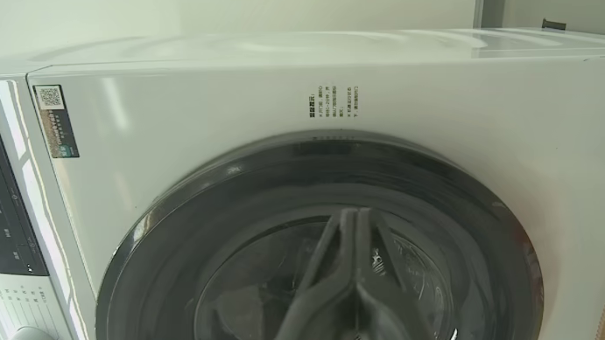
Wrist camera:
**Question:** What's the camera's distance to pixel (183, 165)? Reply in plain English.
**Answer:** The depth of pixel (183, 165) is 43.4 centimetres.

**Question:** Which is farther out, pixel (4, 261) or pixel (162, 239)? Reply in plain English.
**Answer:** Looking at pixel (4, 261) and pixel (162, 239), the one further back is pixel (4, 261).

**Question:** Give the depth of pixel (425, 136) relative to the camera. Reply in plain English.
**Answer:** Relative to the camera, pixel (425, 136) sits at a depth of 42.1 centimetres.

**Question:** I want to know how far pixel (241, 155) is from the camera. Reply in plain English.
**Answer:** The distance from the camera to pixel (241, 155) comes out to 41.6 centimetres.

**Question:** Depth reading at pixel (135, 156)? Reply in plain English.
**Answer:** Pixel (135, 156) appears at a camera distance of 43.2 centimetres.

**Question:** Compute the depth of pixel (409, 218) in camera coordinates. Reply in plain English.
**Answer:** Seen from the camera, pixel (409, 218) lies at a depth of 44.5 centimetres.

